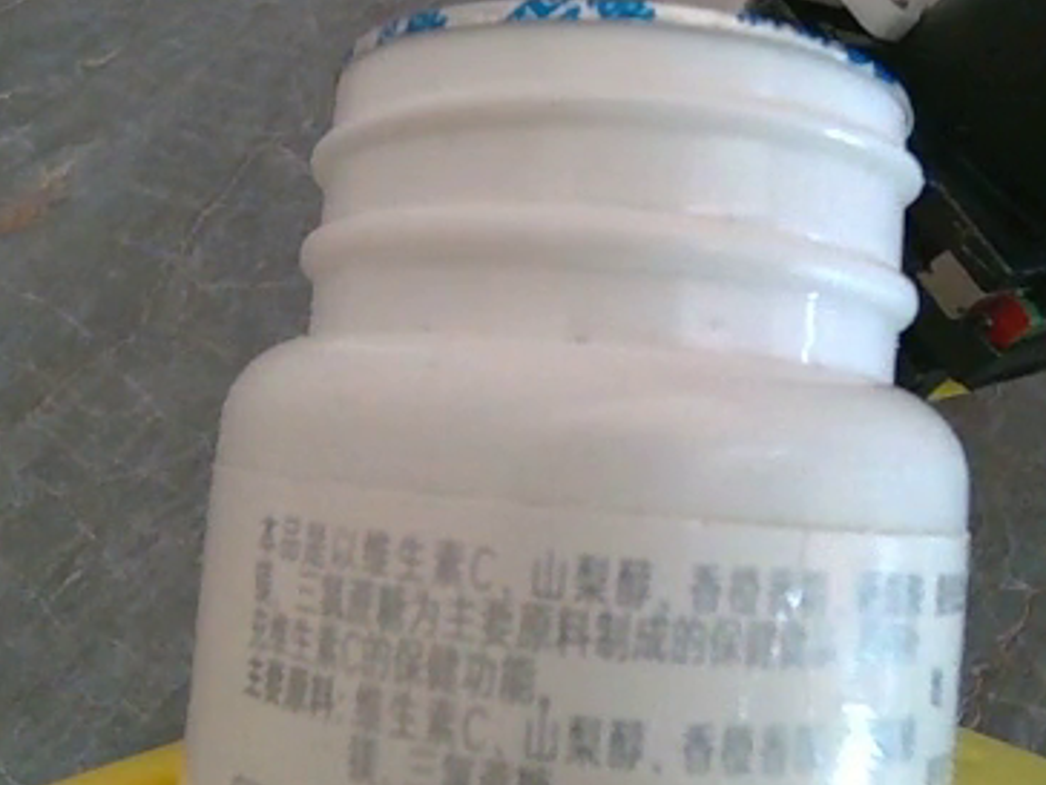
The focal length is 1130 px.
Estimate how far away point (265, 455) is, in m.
0.063
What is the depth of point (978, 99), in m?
0.187
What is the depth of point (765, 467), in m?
0.056
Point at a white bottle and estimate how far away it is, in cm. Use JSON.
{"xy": [579, 665], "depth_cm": 5.4}
